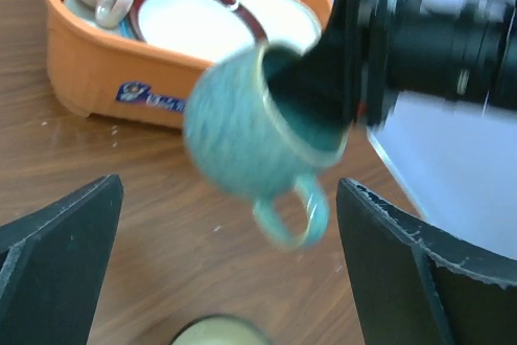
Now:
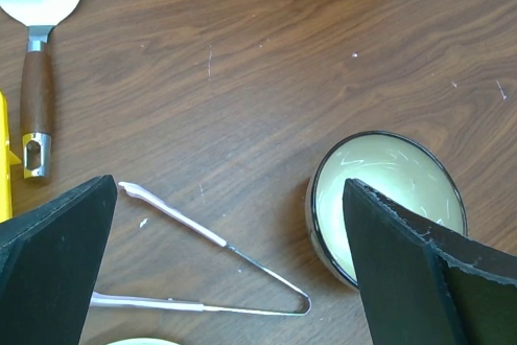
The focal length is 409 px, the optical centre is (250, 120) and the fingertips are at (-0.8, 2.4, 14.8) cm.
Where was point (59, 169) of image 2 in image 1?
out of view
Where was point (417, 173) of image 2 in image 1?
out of view
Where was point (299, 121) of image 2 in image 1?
[158, 293]
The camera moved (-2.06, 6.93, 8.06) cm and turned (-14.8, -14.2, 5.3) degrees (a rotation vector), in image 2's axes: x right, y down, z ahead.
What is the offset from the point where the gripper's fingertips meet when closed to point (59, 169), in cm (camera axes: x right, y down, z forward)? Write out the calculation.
Match in image 1: out of view, so can't triangulate
Estimated depth ≈ 33.6 cm
Right of the camera ≈ -15.9 cm
Down from the camera ≈ 4.1 cm
From the fingertips = (right, down, depth) − fingertips = (-15.9, 4.1, 33.6) − (-0.8, 2.4, 14.8) = (-15.1, 1.7, 18.8) cm
If I closed now, would that point be between the fingertips? no
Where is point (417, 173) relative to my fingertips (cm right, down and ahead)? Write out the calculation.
Match in image 1: out of view, so can't triangulate
Estimated depth ≈ 34.8 cm
Right of the camera = (x − centre x) × depth / focal length = (417 − 250) × 34.8 / 409 = 14.2 cm
Down from the camera = (y − centre y) × depth / focal length = (173 − 120) × 34.8 / 409 = 4.5 cm
From the fingertips = (right, down, depth) − fingertips = (14.2, 4.5, 34.8) − (-0.8, 2.4, 14.8) = (15.0, 2.1, 20.0) cm
If I closed now, would that point be between the fingertips? no
